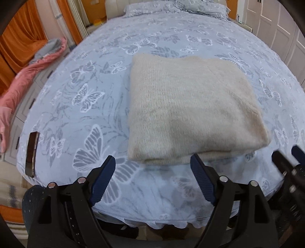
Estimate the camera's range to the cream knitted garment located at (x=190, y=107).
156 millimeters
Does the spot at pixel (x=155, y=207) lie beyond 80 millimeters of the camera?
yes
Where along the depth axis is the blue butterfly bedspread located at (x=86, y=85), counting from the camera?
336 millimeters
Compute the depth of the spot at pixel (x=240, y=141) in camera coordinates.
137 millimeters
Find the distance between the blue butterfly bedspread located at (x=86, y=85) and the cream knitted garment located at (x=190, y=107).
345 millimeters
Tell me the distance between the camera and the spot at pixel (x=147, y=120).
162 millimeters
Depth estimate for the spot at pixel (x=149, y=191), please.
180 millimeters
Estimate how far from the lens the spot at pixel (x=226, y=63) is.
214 millimeters
